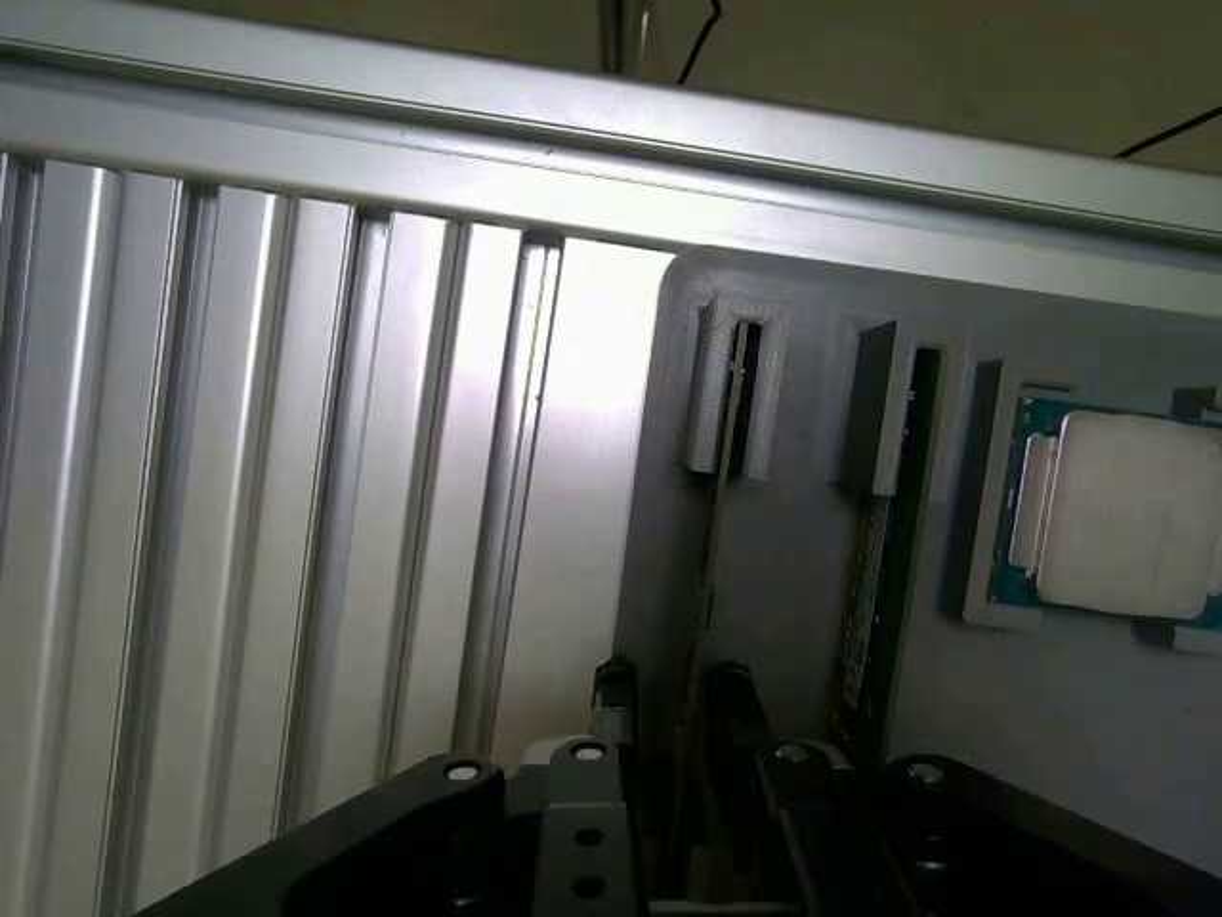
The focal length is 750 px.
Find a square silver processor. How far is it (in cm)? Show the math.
Location: (1117, 520)
Opposite edges: (1111, 612), (1129, 414)
Span in pixels = sqrt((1129 - 1111)**2 + (612 - 414)**2) = 199 px
Actual span ~ 4.2 cm
Distance = focal length * actual span / span in pixels = 750 * 4.2 / 199 = 15.8 cm
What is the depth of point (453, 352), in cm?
17.3
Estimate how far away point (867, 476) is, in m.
0.16
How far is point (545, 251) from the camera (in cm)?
17.5
